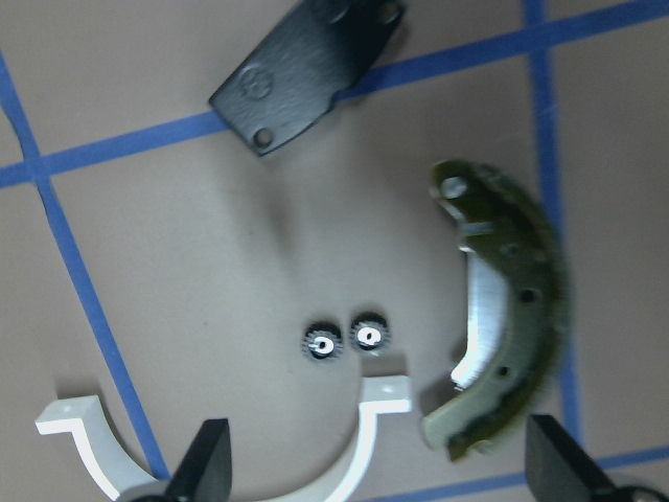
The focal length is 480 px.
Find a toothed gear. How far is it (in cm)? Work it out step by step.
Location: (321, 342)
Edge pixels: (302, 341), (342, 341)
Size in the image = 342 - 302 = 40 px
Real size ~ 2.1 cm
Distance from the camera = focal length * real size / size in the image = 480 * 2.1 / 40 = 25.2 cm
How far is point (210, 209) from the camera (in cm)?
23.9
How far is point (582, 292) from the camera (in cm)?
24.8
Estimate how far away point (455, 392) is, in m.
0.266
